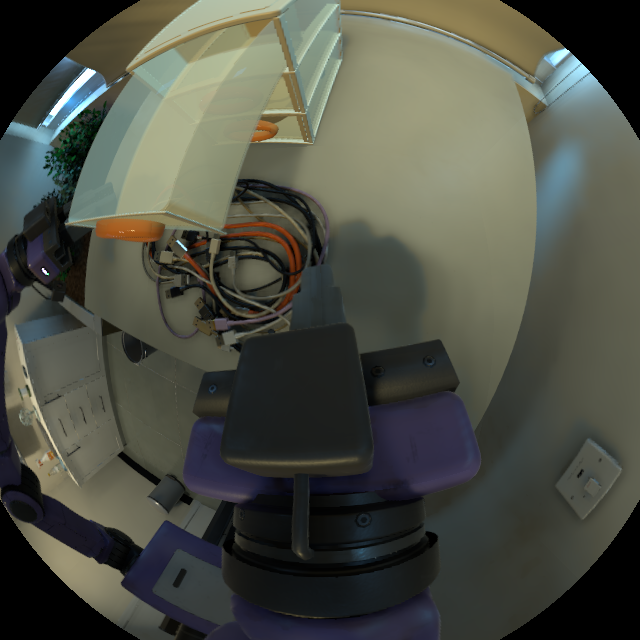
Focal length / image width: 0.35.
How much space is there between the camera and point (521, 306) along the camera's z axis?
0.22m

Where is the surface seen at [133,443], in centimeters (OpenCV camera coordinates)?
(-186.2, 123.3, 139.8)

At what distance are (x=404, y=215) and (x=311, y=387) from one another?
240mm

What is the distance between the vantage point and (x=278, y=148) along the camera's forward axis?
217mm

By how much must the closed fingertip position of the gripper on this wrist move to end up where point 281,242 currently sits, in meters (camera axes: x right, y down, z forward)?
(-0.042, -0.057, 0.071)

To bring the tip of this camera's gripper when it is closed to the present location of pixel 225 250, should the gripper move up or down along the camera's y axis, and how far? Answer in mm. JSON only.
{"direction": "up", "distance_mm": 57}

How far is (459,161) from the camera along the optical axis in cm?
19.6

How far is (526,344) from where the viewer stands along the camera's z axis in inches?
12.08

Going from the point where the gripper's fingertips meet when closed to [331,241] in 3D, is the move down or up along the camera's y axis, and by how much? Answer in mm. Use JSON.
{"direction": "up", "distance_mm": 59}

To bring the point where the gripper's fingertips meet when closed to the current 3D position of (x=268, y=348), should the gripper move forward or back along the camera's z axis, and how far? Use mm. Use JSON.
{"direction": "back", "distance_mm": 101}

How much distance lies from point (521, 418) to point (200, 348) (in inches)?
22.10

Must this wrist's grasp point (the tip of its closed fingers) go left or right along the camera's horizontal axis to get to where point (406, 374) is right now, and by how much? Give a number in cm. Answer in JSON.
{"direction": "right", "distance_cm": 2.7}

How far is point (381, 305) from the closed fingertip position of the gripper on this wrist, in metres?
0.11

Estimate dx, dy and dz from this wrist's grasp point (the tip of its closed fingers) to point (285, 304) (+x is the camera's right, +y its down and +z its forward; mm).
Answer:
(-37, 10, 81)

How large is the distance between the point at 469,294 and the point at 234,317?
0.933ft

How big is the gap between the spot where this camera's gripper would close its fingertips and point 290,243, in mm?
106

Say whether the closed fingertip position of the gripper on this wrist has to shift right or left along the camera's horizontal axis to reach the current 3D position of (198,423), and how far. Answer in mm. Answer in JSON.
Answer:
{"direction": "left", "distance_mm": 43}

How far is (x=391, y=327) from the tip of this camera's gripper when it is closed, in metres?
0.12

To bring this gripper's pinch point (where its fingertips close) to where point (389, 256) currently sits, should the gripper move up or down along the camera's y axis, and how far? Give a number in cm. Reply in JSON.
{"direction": "up", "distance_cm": 4.3}

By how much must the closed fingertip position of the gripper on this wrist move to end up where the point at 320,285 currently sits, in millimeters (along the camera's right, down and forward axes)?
(0, 7, -28)
